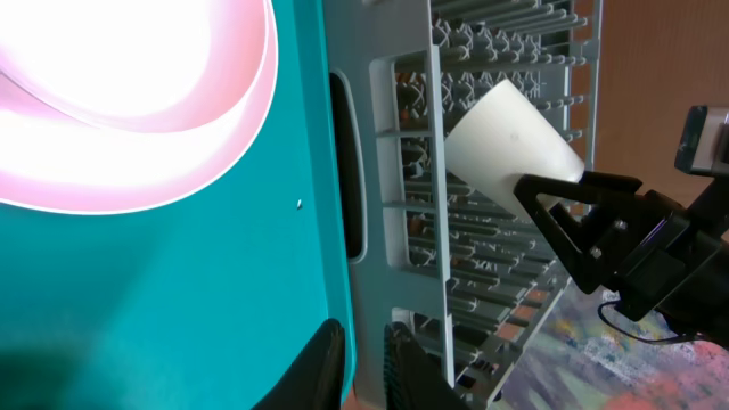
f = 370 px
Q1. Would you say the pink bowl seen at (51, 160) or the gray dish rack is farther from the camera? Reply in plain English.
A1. It's the gray dish rack.

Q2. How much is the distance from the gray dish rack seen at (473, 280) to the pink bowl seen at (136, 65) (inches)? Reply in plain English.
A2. approx 13.0 inches

